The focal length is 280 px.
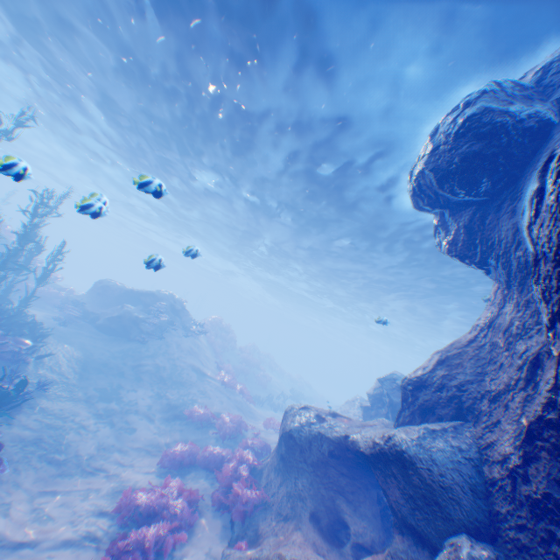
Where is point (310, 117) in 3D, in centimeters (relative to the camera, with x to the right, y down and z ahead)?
(118, -636, 1097)

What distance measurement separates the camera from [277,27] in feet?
27.4

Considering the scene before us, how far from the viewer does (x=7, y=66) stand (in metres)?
16.5

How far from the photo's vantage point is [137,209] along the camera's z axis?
116 feet

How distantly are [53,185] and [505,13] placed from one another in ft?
177

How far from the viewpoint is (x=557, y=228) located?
3.22m

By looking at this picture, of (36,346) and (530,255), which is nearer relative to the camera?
(530,255)

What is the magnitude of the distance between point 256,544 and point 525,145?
412 inches

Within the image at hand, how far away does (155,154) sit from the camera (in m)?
19.3

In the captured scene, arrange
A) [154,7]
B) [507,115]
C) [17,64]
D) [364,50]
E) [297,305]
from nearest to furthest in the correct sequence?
[507,115], [364,50], [154,7], [17,64], [297,305]

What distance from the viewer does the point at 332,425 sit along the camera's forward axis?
8.26 m

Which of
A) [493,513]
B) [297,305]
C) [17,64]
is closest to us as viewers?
[493,513]

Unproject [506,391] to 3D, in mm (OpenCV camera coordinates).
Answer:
(4014, 1980, 4969)

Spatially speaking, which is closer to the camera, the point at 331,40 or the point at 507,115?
the point at 507,115

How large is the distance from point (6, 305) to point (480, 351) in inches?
765

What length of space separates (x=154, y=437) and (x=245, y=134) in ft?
46.2

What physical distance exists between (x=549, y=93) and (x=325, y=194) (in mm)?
10487

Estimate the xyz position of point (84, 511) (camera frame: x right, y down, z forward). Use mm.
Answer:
(-5159, 6106, 7387)

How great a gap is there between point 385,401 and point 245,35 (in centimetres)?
1465

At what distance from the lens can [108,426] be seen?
10.9 m

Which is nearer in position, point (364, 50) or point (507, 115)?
point (507, 115)

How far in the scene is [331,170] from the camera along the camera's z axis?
1334cm

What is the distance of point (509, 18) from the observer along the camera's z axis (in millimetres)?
6203
